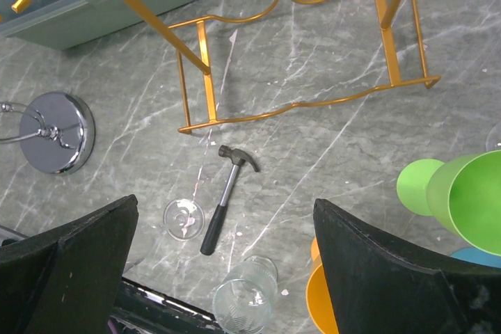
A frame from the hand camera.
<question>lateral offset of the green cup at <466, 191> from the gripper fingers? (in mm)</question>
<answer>right by 252mm</answer>
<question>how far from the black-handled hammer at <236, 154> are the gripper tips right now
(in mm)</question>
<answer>293mm</answer>
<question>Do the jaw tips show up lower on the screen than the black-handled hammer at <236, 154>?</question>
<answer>yes</answer>
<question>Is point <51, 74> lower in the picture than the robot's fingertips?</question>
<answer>no</answer>
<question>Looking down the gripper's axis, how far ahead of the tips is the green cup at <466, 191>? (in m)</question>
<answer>0.103m</answer>
